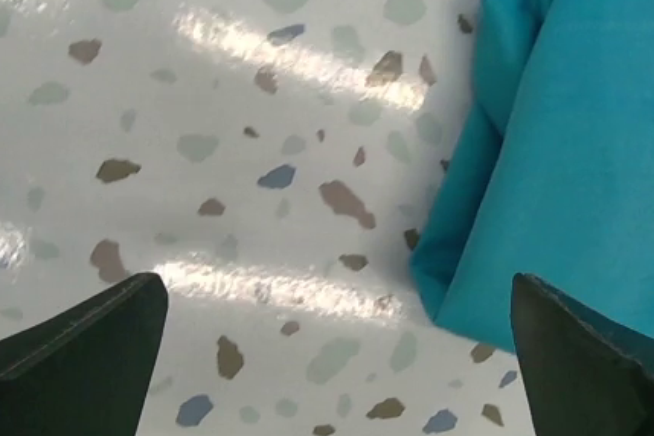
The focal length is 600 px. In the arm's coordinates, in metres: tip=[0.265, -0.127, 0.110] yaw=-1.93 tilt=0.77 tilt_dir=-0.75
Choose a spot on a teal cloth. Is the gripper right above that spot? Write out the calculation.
Teal cloth: pixel (648, 137)
Spot straight below the gripper: (256, 215)
Offset right in the image: about 0.161 m
Offset up in the image: about 0.033 m
Image right, in the arm's axes = (cos(yaw), sin(yaw)) = (cos(-1.93), sin(-1.93)) = (-0.352, -0.936)
Image up, in the arm's axes = (-sin(yaw), cos(yaw)) = (0.936, -0.352)
Move = offset right * image right + offset up * image up = 0.161 * (-0.352, -0.936) + 0.033 * (0.936, -0.352) = (-0.026, -0.162) m
New position = tip + move = (0.265, -0.127) + (-0.026, -0.162) = (0.239, -0.289) m
Distance to move = sqrt((-0.026)^2 + (-0.162)^2) = 0.164 m
Lined up (within 0.02 m)? 0.164 >= 0.02, so no
